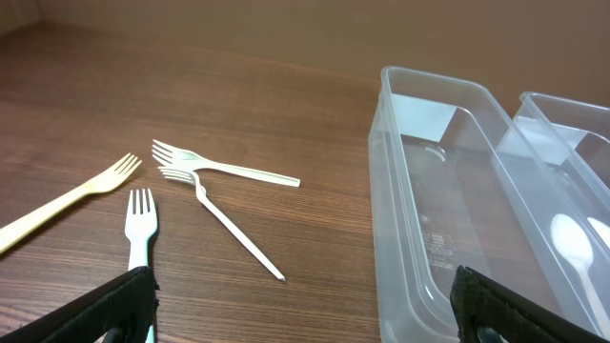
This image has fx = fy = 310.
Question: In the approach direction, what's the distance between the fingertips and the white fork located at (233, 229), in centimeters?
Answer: 15.9 centimeters.

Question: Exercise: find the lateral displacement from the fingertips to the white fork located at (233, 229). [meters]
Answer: Left by 0.065 meters.

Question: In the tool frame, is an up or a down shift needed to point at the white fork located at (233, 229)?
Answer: Down.

